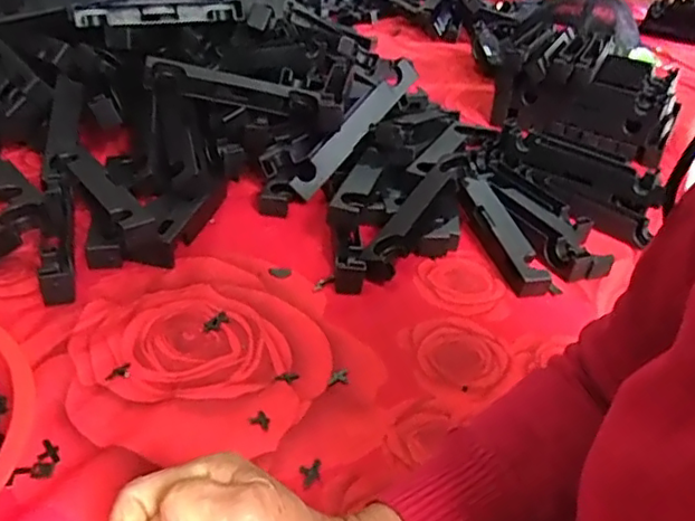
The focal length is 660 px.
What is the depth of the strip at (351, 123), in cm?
72.4
